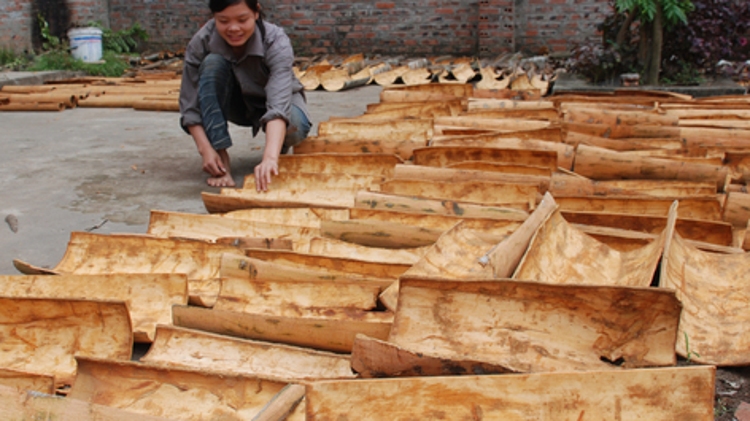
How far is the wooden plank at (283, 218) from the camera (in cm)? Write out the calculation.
Endpoints: (228, 212), (345, 218)
Physical size: about 40.3 cm
Apparent size = sqrt((345 - 228)^2 + (218 - 212)^2) = 117 px
Focal length: about 720 px
Depth = focal length * physical size / apparent size = 720 * 40.3 / 117 = 248.0 cm
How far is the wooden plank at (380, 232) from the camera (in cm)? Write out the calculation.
Endpoints: (320, 228), (436, 238)
Physical size: about 36.9 cm
Apparent size = sqrt((436 - 320)^2 + (238 - 228)^2) = 116 px
Depth = focal length * physical size / apparent size = 720 * 36.9 / 116 = 229.0 cm
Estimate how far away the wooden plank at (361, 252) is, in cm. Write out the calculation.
Endpoints: (309, 245), (421, 256)
Physical size: about 33.6 cm
Apparent size = sqrt((421 - 309)^2 + (256 - 245)^2) = 113 px
Depth = focal length * physical size / apparent size = 720 * 33.6 / 113 = 214.1 cm
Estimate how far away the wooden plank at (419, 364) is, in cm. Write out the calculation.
Endpoints: (356, 334), (517, 371)
Physical size: about 29.9 cm
Apparent size = sqrt((517 - 356)^2 + (371 - 334)^2) = 165 px
Depth = focal length * physical size / apparent size = 720 * 29.9 / 165 = 130.5 cm
